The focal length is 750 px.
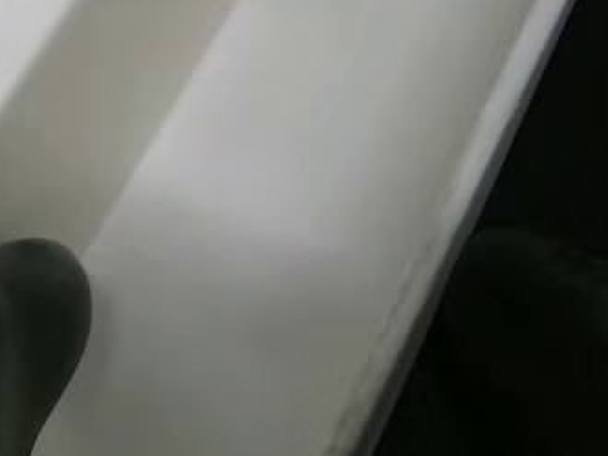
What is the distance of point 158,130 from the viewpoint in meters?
0.125

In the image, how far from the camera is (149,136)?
0.124 m

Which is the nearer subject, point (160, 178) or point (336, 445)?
point (336, 445)

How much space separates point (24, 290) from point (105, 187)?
0.043 meters

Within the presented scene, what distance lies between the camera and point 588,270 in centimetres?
7.8

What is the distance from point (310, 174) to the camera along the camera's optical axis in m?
0.114

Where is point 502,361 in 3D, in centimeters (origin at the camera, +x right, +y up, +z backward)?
(2.0, -1.3, -7.9)

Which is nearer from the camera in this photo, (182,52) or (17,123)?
(17,123)

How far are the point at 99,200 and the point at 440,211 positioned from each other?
60mm

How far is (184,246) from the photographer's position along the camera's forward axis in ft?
0.370

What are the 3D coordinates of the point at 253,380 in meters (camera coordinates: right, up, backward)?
(-0.007, -0.020, -0.100)

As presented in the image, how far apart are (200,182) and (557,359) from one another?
0.062 meters

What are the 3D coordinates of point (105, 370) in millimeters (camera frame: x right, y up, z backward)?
(-29, -21, -105)

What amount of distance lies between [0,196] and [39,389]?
0.025 metres

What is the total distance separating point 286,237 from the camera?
0.110m

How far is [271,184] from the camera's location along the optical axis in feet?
0.377

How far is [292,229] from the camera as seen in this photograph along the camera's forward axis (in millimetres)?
111

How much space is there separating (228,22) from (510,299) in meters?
0.076

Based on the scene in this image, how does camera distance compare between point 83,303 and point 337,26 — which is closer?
point 83,303

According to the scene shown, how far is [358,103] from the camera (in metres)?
0.118
